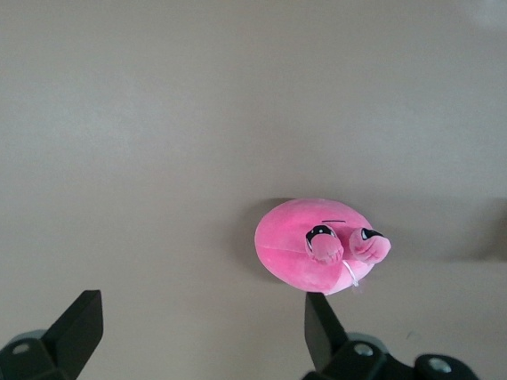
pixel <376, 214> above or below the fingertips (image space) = Above.
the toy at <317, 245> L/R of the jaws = Right.
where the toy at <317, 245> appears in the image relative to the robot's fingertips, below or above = Above.
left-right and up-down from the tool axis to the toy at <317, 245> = Right: 5.1 in; down: 1.7 in.
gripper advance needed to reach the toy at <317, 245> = 10.9 in.
